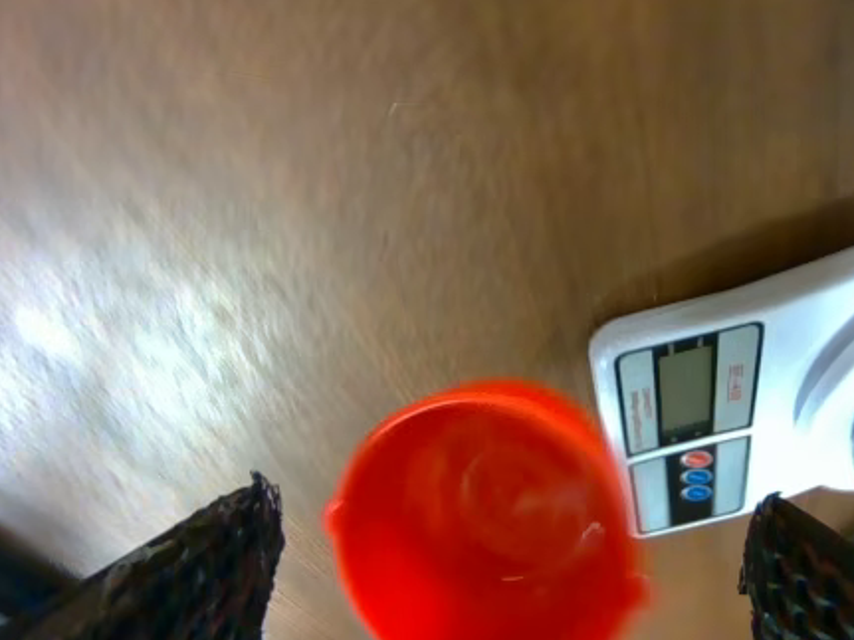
Tell me the gap between the fingertips and the scale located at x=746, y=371. Roughly is fine. Reply in plain English.
The gap between the jaw tips and the scale is about 177 mm.

